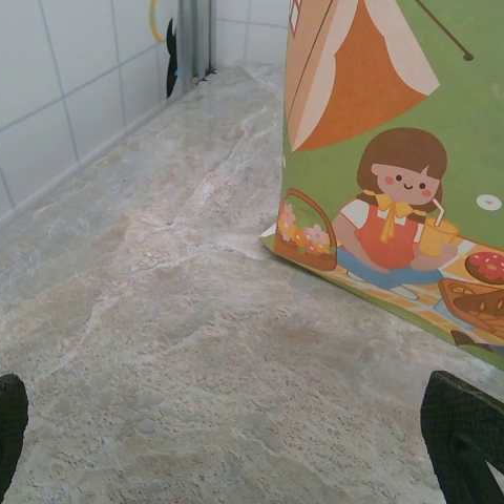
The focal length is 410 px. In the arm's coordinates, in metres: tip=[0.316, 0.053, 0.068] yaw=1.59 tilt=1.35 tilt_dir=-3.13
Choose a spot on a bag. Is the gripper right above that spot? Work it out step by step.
Bag: pixel (419, 204)
Spot straight below the gripper: (218, 499)
Offset right in the image ≈ 0.067 m
Offset up in the image ≈ 0.066 m
Image right, in the arm's axes = (cos(yaw), sin(yaw)) = (cos(1.59), sin(1.59)) = (-0.019, 1.000)
Image up, in the arm's axes = (-sin(yaw), cos(yaw)) = (-1.000, -0.019)
Move = offset right × image right + offset up × image up = 0.067 × (-0.019, 1.000) + 0.066 × (-1.000, -0.019) = (-0.067, 0.066) m
Target = tip + move = (0.316, 0.053) + (-0.067, 0.066) = (0.249, 0.119) m
Length of the move = √((-0.067)² + 0.066²) = 0.094 m
Lined up (within 0.02 m)? 0.094 ≥ 0.02, so no
